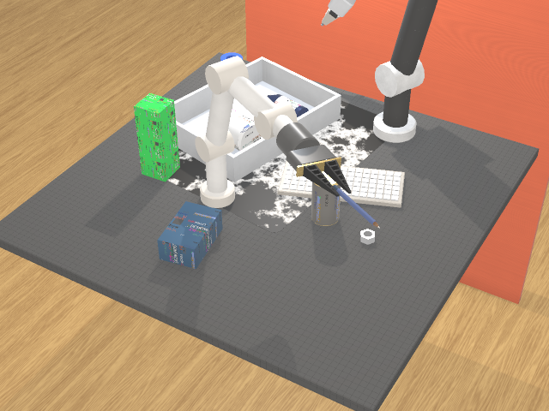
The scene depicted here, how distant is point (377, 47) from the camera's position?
103.50 inches

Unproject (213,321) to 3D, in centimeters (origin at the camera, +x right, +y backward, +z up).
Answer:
(-12.8, -185.3, -24.2)

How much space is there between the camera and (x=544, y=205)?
3.289 m

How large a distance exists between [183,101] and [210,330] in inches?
30.58

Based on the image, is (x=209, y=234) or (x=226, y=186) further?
(x=226, y=186)

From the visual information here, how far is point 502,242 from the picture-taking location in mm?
2790

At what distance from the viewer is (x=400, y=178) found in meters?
2.203

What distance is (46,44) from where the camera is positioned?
425.2cm

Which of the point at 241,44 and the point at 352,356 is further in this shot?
the point at 241,44

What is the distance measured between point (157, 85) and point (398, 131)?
186.8 centimetres

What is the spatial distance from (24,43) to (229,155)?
2438mm

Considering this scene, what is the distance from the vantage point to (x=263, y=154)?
225.9 cm

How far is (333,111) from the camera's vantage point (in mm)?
2404

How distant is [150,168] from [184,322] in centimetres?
51.3

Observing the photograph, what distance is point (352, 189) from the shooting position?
2169 millimetres

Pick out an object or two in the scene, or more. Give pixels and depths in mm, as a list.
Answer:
- nut [368, 234]: 2055 mm

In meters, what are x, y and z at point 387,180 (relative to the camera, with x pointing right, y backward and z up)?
(0.278, -2.201, 0.062)

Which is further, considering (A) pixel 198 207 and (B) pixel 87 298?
(B) pixel 87 298
